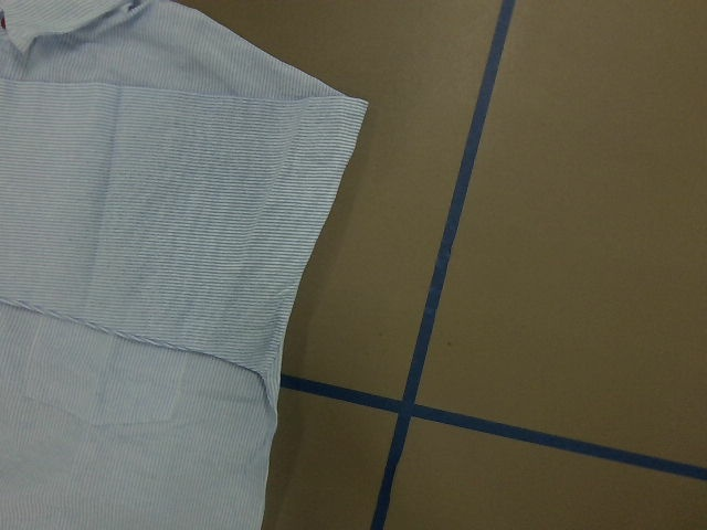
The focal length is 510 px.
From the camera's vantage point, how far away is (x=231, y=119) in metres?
0.394

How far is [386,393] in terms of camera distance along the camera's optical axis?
0.398m

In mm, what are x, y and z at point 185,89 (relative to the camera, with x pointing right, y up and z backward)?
(-132, 134, -396)

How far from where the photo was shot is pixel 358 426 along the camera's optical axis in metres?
0.396

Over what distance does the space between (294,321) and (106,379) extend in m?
0.145

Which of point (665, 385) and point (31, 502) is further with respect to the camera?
point (665, 385)

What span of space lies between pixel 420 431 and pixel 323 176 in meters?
0.212

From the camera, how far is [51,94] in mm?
387

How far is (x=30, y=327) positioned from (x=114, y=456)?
0.376ft

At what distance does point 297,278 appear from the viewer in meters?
0.384

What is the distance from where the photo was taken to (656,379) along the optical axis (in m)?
0.409

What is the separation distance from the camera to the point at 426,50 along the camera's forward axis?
40.6cm

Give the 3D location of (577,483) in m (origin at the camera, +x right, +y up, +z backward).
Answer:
(0.176, -0.174, -0.403)

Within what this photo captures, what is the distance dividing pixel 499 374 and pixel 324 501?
0.552 feet

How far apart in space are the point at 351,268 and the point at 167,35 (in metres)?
0.228

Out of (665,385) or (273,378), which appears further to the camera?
(665,385)

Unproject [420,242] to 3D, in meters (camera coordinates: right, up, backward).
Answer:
(0.051, 0.017, -0.402)

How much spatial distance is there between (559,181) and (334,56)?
20.5cm

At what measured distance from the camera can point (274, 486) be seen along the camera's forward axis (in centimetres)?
39.1

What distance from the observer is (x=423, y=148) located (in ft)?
1.324
